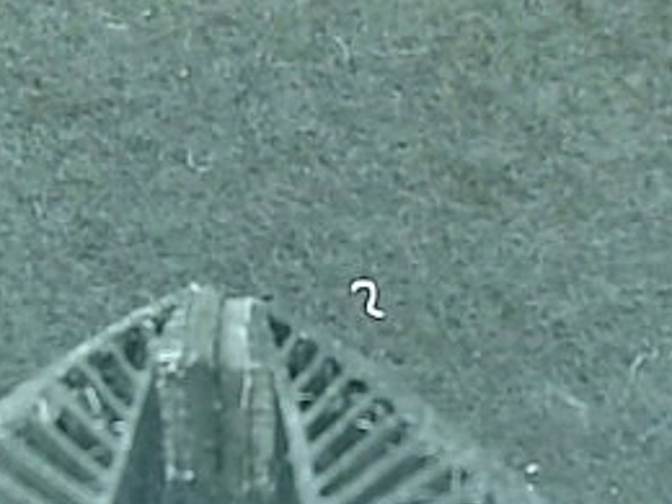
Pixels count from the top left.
distance from camera to the surface at 365,259	15.6cm.
distance between the surface at 564,329 and the surface at 298,438	5.4cm.
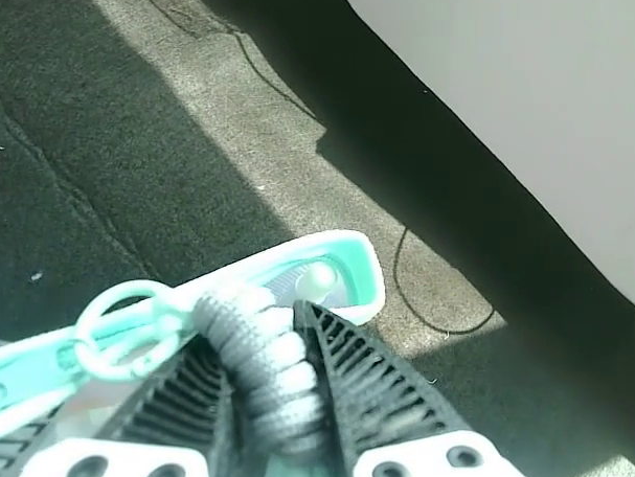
distance from camera to the surface at 365,468	7.6cm.
distance between the surface at 49,242 and the surface at 337,194	21.8cm.
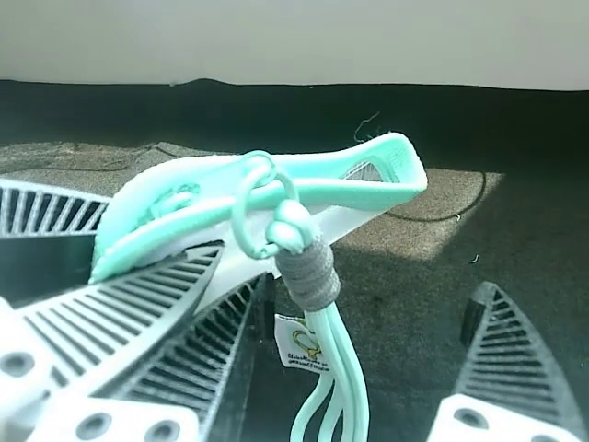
distance from camera to the surface at 189,396	8.3cm.
distance between the surface at 51,77 and the surface at 189,358	56.4cm.
